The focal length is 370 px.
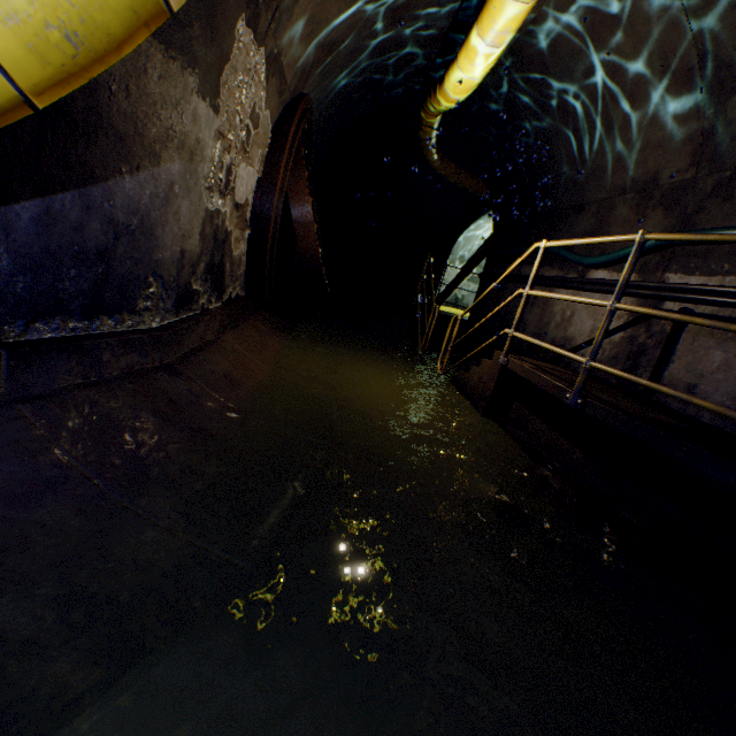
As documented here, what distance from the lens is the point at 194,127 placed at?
2.45 meters

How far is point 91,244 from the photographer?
6.52ft

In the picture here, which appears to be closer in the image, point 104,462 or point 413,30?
point 104,462

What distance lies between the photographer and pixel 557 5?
13.5 feet

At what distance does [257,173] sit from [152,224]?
2.32m

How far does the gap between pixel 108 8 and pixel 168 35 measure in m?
1.35

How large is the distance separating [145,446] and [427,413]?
129 inches

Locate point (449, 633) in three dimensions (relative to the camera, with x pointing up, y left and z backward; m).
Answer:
(-1.23, -0.38, -1.71)

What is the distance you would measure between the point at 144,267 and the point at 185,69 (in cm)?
119

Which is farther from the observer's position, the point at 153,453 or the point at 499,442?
the point at 499,442

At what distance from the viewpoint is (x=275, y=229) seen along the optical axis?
182 inches

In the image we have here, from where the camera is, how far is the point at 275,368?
4070 mm

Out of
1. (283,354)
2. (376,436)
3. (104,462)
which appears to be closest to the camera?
(104,462)

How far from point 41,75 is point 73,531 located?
1568 mm

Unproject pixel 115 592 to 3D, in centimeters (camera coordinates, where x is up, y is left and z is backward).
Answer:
(-82, 92, -134)

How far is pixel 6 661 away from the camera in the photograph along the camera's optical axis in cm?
107

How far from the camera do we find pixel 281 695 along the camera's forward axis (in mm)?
1293

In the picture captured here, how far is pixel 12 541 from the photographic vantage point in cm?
136

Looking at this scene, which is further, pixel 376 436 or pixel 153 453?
pixel 376 436

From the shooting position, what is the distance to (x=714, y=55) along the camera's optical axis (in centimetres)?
333

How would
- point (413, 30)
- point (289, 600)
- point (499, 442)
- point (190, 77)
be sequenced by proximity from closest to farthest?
point (289, 600) < point (190, 77) < point (499, 442) < point (413, 30)

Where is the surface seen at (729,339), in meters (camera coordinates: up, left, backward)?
(0.25, -3.15, -3.21)

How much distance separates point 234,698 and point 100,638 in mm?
482
